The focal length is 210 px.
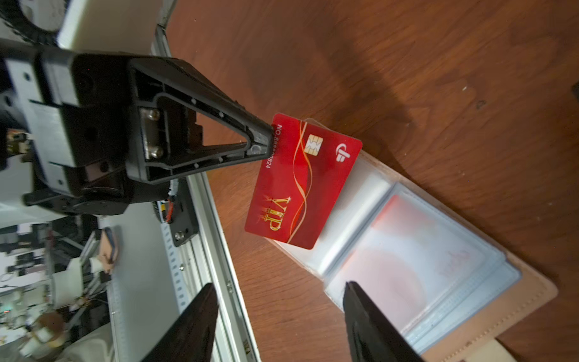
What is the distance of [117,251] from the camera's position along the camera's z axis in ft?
1.804

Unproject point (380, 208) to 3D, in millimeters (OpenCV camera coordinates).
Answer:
(62, 18, 151)

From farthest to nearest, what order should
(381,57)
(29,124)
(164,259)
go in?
(164,259), (381,57), (29,124)

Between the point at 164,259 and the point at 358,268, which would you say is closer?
the point at 358,268

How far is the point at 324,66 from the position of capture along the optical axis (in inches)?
7.18

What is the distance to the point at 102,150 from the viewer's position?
127mm

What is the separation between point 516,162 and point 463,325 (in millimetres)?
93

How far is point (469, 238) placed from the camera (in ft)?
0.412

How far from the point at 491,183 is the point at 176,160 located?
0.193 meters

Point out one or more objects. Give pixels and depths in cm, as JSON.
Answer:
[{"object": "red circle", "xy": [386, 281], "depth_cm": 15.5}]

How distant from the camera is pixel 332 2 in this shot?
0.176m

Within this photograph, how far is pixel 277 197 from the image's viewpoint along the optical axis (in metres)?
0.152

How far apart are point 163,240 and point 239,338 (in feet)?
0.691

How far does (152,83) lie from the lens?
0.122 m

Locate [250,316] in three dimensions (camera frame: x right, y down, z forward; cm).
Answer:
(-4.6, 14.7, 25.4)

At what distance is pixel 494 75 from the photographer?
0.121 m

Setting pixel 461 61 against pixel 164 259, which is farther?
pixel 164 259

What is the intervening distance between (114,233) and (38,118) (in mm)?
600
